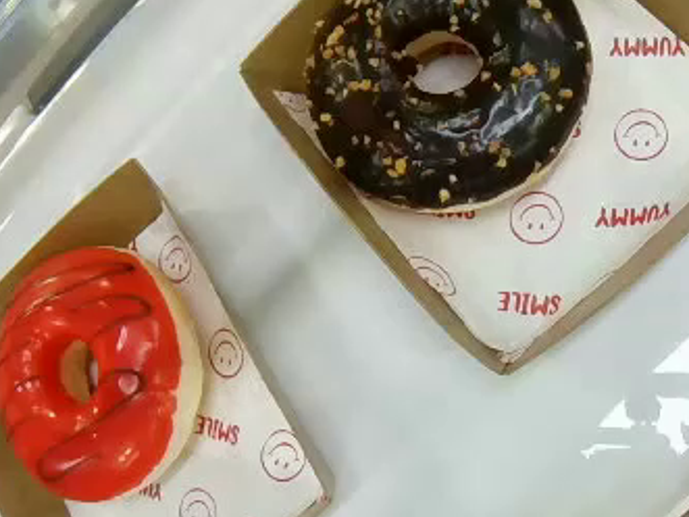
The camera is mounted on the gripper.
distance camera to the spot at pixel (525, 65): 0.218 meters
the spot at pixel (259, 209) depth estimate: 0.277 meters
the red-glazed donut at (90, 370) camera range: 0.267 meters
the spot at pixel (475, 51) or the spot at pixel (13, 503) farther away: the spot at pixel (13, 503)
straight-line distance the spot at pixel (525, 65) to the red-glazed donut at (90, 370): 0.185 meters
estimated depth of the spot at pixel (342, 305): 0.260 meters
